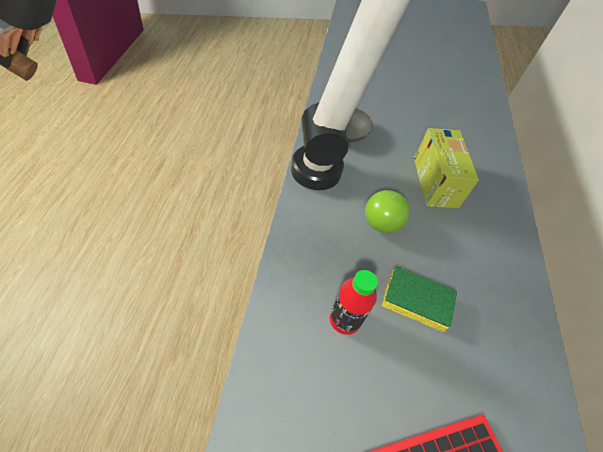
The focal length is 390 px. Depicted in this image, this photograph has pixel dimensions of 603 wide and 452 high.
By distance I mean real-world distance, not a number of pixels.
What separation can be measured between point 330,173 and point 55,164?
162.9 cm

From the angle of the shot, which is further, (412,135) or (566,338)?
(566,338)

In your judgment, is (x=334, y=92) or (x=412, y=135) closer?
(x=334, y=92)

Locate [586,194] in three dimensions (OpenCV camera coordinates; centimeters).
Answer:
(74.4, -8.3, 104.9)

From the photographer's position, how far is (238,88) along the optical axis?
231.0 centimetres

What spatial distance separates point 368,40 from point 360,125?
13.38 inches

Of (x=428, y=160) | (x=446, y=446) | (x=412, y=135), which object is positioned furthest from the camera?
(x=412, y=135)

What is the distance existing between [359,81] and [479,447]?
20.89 inches

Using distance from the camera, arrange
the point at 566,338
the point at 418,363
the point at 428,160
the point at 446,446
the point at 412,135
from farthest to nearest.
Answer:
the point at 566,338 > the point at 412,135 > the point at 428,160 > the point at 418,363 > the point at 446,446

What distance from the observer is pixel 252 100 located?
225.7 centimetres

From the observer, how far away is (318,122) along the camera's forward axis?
668mm

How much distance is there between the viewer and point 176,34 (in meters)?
2.577

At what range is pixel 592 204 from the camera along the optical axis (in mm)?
1020

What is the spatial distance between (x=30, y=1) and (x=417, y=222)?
2.219ft

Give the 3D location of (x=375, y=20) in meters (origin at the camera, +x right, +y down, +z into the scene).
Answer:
(0.098, -0.274, 0.522)

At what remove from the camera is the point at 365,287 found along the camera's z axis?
1.648ft

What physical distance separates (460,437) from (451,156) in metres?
0.469

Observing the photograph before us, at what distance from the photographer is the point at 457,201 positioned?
76.3 cm

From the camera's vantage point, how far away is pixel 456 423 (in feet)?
1.741

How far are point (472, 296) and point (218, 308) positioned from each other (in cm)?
104.1

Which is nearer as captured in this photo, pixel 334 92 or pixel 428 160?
pixel 334 92

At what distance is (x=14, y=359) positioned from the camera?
4.231 feet

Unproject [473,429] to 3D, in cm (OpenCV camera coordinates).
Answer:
(22.8, 27.0, 52.7)
